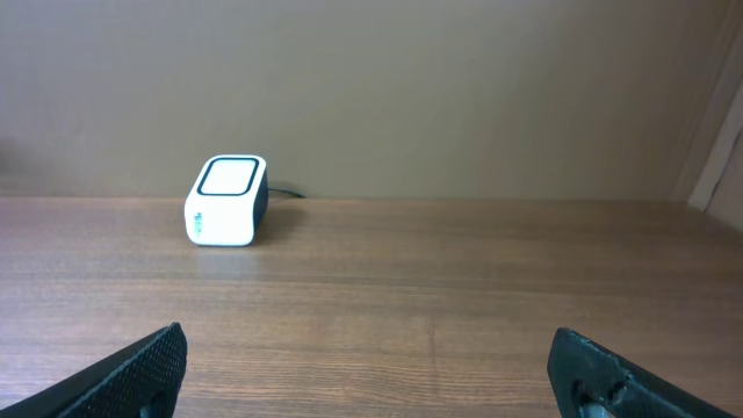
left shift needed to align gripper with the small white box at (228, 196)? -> yes
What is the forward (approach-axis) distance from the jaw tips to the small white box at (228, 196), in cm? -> About 37.5 centimetres along the axis.
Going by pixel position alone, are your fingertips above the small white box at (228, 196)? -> No.
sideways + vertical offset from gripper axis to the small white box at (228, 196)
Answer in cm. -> The gripper should go 18.4 centimetres left and 11.8 centimetres down.
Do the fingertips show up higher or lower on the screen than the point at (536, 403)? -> The fingertips are higher in the shot.
